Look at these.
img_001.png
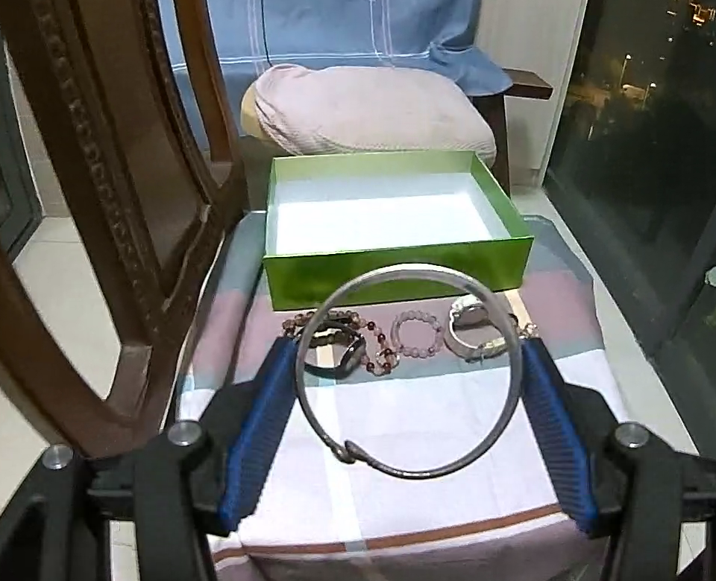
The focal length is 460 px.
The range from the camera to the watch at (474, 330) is 45.3 centimetres.
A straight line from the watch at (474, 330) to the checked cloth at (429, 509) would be 19.6 centimetres long.
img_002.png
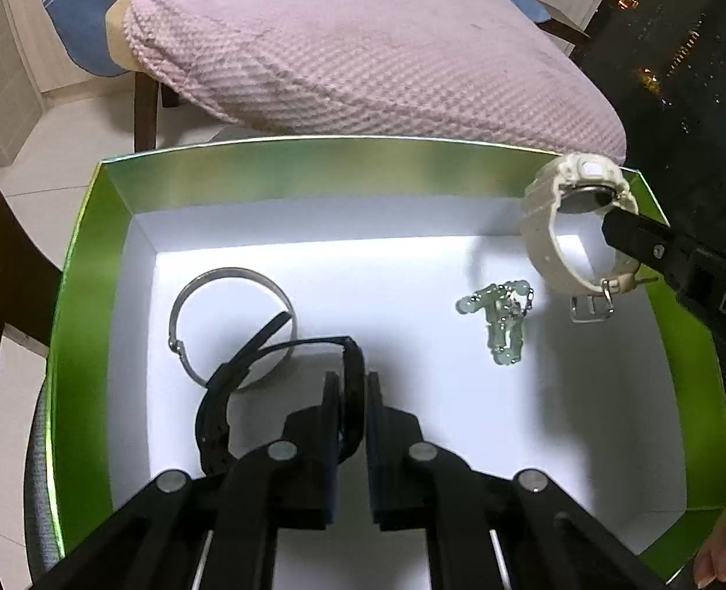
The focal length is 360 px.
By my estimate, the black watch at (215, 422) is 12.5 centimetres from the camera.
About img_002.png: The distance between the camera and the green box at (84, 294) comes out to 9.8 centimetres.
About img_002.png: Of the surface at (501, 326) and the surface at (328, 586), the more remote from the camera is the surface at (501, 326).
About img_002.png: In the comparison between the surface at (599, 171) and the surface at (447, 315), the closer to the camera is the surface at (599, 171).
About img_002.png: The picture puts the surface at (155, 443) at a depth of 12.7 centimetres.
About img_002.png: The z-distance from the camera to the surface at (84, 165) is 64.3 centimetres.
